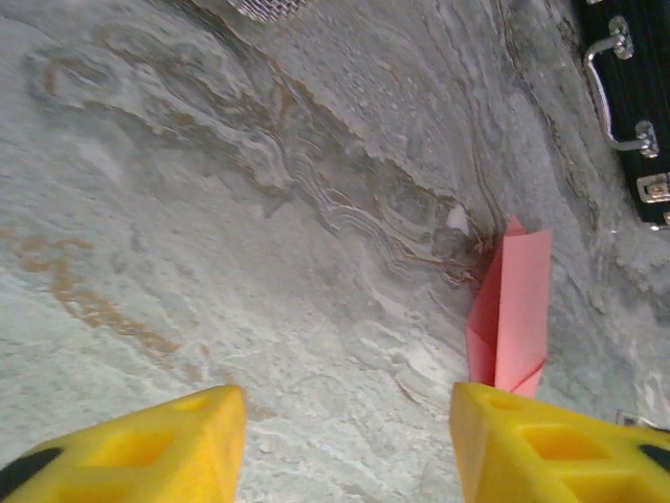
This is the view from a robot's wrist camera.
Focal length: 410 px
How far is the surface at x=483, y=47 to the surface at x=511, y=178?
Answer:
~9.5 centimetres
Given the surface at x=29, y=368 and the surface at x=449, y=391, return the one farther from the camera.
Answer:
the surface at x=449, y=391
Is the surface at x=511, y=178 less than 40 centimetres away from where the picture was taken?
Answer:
yep
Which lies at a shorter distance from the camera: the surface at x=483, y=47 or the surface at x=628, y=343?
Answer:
the surface at x=483, y=47
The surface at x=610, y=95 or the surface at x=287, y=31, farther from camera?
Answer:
the surface at x=610, y=95
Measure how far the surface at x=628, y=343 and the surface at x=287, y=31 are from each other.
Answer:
~43.7 centimetres
